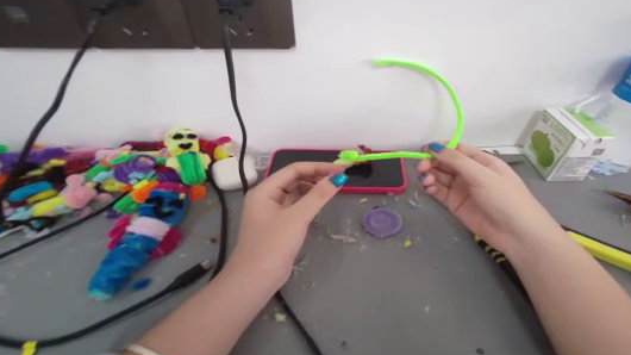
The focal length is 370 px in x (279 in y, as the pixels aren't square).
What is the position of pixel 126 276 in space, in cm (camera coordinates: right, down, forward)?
(-14.6, 9.7, 33.9)

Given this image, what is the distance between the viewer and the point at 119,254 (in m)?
0.34

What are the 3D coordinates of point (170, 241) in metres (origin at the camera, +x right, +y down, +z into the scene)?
(-0.126, 0.070, 0.369)

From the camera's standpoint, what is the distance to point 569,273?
255 millimetres

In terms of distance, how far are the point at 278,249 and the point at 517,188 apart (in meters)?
0.19

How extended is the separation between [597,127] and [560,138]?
3.6cm

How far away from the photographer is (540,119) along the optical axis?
373mm

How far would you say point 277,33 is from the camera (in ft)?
0.95

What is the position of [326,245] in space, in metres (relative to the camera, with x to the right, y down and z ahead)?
(0.012, 0.076, 0.356)

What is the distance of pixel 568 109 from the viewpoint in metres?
0.36

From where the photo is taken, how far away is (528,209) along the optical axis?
0.890 ft

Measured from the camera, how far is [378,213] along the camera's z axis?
14.18 inches

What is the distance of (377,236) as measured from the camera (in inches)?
14.03

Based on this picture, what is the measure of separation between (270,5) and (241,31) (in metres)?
0.04

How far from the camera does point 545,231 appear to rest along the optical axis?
0.26 meters

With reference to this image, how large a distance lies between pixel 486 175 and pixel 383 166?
0.499 ft

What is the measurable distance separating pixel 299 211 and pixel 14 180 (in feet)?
1.03
